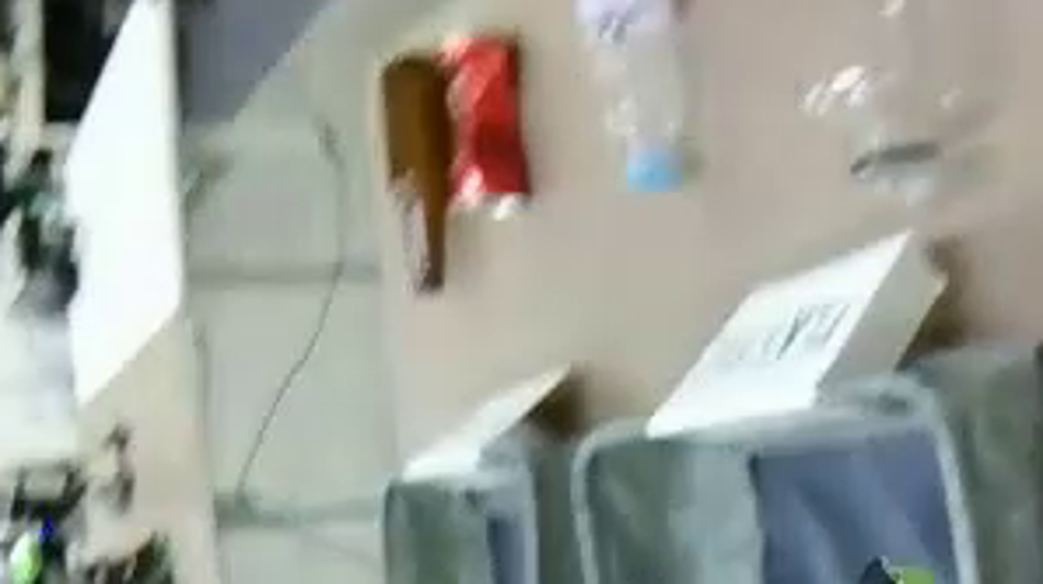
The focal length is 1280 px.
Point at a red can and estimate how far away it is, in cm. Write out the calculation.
Position in the image: (477, 61)
Edges: (476, 35), (492, 213)
Span in the image = sqrt((492 - 476)**2 + (213 - 35)**2) = 179 px
True span ~ 13.3 cm
Depth = focal length * true span / span in the image = 1280 * 13.3 / 179 = 95.1 cm
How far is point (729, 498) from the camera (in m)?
0.698
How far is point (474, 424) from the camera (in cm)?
94.9
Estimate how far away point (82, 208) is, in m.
2.574
